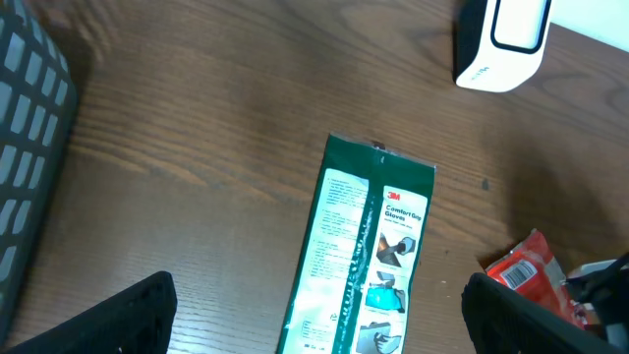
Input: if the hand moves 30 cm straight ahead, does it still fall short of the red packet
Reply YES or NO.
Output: NO
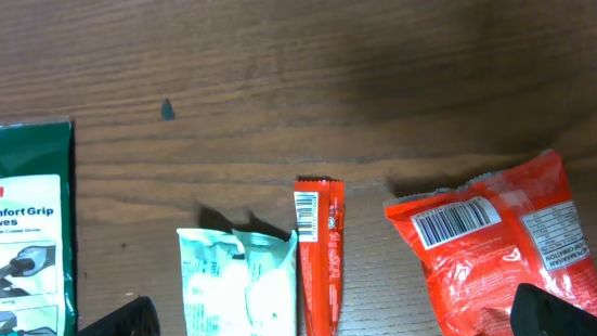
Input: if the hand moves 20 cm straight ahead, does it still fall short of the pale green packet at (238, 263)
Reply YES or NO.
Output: NO
